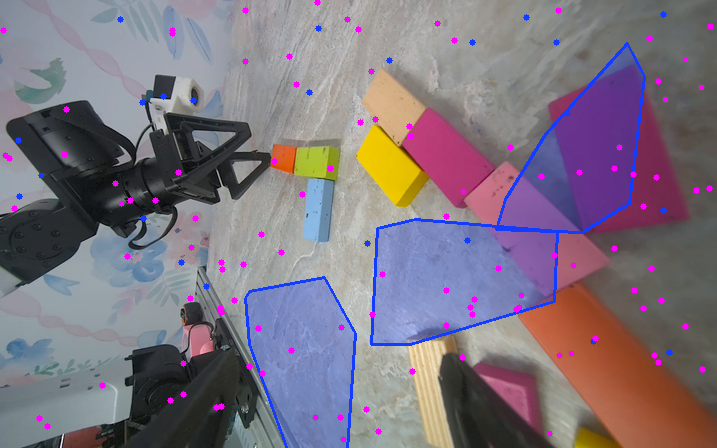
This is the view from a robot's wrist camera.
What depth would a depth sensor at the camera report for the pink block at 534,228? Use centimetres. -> 12.4 cm
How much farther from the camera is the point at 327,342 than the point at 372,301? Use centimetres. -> 4.3 cm
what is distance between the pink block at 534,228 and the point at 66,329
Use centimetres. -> 81.4 cm
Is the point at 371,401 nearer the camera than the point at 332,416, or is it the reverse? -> the point at 371,401
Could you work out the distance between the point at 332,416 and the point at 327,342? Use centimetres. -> 6.6 cm
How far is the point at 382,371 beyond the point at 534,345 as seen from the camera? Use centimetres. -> 7.4 cm
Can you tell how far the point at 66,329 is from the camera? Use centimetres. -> 52.7 cm
